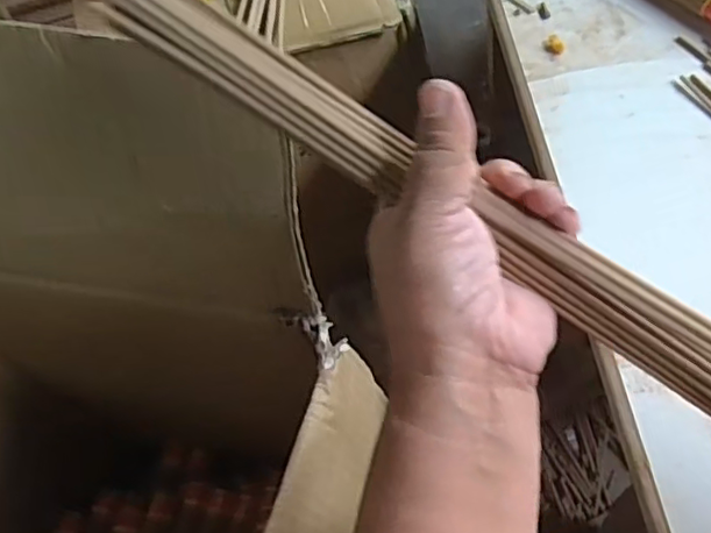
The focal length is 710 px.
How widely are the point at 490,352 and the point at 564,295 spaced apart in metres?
0.04

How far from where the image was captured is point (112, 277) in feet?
1.50

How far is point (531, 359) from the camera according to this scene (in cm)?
25.2

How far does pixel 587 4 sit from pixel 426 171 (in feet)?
1.09

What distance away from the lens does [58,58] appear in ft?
1.27

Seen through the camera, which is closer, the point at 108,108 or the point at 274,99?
the point at 274,99

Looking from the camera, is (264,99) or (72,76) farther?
(72,76)

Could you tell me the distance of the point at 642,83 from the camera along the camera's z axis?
18.06 inches

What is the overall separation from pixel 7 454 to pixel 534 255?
59.9cm

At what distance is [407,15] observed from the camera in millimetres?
604

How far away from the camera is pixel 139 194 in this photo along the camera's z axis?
408 mm

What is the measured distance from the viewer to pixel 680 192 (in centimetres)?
41.0

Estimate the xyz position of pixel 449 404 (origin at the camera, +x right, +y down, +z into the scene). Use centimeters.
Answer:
(3.3, 4.7, 23.9)

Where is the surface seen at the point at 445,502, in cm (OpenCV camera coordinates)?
(3.2, 8.0, 23.9)

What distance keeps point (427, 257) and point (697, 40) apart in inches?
13.53

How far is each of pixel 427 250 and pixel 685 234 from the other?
8.94 inches

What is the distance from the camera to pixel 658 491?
325 mm

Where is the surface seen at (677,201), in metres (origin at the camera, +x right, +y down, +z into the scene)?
(0.200, -0.040, 0.407)

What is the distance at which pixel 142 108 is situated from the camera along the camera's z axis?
38.0cm

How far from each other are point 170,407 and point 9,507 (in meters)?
0.15
